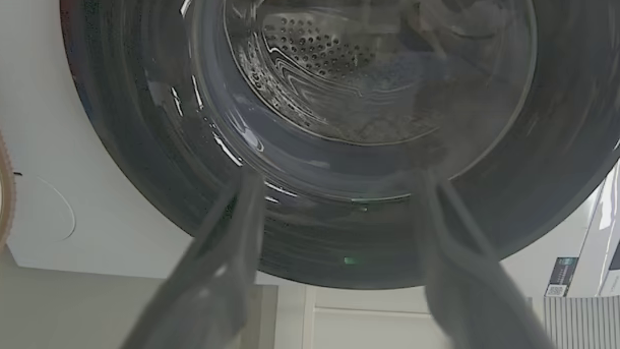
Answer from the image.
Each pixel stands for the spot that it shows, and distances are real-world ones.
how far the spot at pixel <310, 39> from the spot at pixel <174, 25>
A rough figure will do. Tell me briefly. Looks like 13 cm.
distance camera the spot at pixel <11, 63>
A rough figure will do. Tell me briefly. Roughly 50 cm.
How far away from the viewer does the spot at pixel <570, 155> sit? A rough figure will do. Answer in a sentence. It's about 43 cm away.
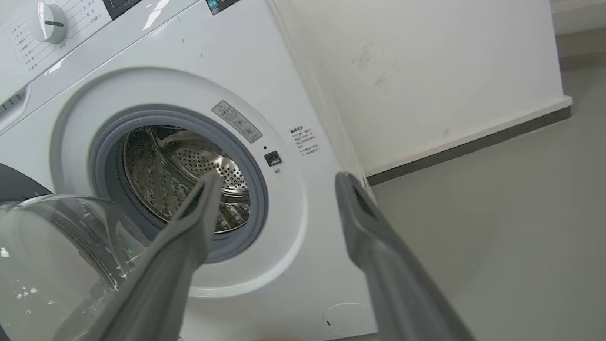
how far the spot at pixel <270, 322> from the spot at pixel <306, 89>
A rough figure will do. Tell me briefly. Looks like 52 cm.
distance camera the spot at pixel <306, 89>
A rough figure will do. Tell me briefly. Roughly 40 cm.
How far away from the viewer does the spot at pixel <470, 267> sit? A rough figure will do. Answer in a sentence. It's about 72 cm away.
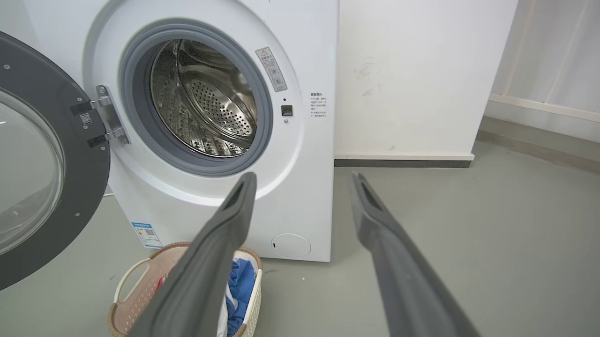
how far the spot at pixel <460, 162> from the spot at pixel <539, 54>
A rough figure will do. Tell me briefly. Looks like 70 cm.
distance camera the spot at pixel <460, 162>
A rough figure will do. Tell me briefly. Roughly 110 cm.
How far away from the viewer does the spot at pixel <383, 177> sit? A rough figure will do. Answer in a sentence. It's about 109 cm away.
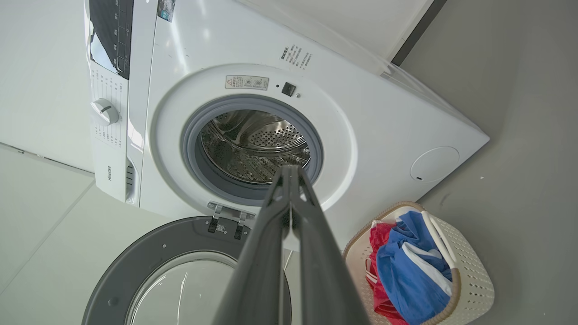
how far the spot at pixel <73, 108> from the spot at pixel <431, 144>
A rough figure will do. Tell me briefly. Looks like 159 cm.
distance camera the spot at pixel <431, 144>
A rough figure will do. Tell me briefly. Roughly 49 cm.
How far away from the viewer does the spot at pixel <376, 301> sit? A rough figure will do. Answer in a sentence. It's about 50 cm away.
